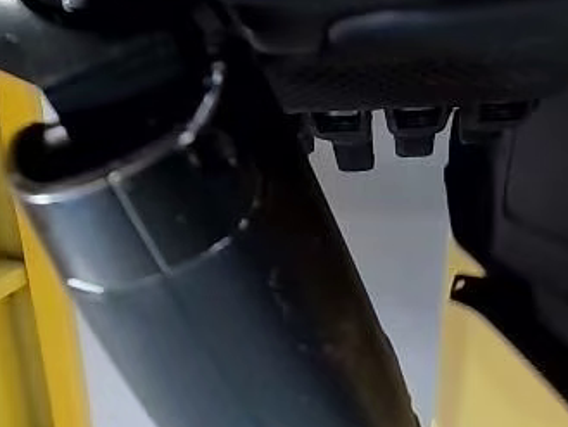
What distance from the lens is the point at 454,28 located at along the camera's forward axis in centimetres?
5.7

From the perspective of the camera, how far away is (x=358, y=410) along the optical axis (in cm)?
6.2

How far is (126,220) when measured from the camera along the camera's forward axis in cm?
5.4

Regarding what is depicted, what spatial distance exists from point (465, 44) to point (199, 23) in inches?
1.13

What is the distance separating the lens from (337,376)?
61mm

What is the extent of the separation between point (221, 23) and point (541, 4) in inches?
1.27

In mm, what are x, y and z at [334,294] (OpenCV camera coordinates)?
(6, 10, 62)

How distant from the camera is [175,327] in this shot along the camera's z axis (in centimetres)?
5.7

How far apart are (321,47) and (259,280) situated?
0.089 feet

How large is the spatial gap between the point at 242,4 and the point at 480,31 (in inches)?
1.00

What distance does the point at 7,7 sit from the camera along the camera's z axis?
2.24 inches

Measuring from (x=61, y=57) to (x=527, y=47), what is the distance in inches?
1.95

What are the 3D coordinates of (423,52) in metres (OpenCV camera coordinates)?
(0.016, -0.019, 0.062)

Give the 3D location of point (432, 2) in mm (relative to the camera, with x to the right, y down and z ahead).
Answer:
(15, -21, 55)

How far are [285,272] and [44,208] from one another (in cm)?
2.4

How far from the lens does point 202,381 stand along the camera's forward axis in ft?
0.19

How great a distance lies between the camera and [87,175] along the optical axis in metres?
0.06

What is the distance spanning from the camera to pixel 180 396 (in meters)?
0.06
